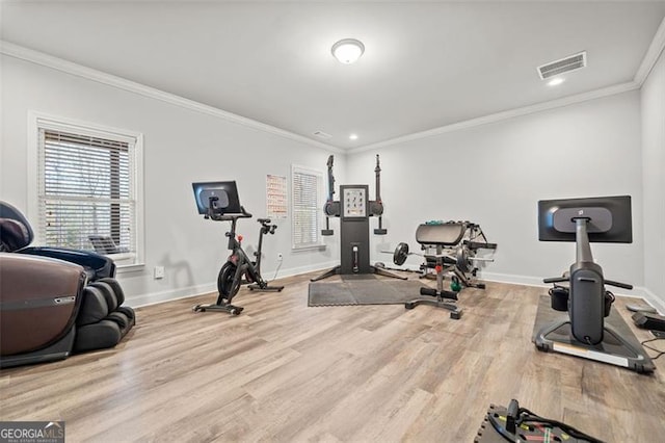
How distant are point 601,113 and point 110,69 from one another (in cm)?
578

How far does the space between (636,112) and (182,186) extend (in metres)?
5.68

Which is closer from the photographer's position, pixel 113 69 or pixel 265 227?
pixel 113 69

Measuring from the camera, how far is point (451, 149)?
4.61m

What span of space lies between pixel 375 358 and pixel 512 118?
163 inches

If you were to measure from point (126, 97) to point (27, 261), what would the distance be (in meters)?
2.15

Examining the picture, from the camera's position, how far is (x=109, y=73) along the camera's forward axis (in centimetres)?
281

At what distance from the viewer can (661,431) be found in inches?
45.2

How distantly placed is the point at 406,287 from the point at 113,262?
3490 mm

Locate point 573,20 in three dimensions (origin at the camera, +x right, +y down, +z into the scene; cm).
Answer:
(197, -165, 214)

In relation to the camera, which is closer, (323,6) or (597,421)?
(597,421)

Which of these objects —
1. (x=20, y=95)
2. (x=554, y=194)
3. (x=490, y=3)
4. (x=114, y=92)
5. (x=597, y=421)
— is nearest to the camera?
(x=597, y=421)

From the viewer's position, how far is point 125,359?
182 cm

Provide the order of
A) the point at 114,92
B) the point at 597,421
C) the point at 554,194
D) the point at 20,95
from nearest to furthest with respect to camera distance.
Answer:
1. the point at 597,421
2. the point at 20,95
3. the point at 114,92
4. the point at 554,194

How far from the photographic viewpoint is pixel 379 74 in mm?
2910

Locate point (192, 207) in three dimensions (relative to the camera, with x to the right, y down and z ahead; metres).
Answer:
(-1.86, -0.19, 3.49)

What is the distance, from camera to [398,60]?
2.66 m

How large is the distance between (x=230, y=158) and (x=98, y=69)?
1632mm

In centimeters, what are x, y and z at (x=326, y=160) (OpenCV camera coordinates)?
(-12, -131, 563)

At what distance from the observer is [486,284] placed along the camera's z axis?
13.0 ft

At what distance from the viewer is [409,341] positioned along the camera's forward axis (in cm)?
205

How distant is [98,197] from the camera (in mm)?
2805

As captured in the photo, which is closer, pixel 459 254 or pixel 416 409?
pixel 416 409
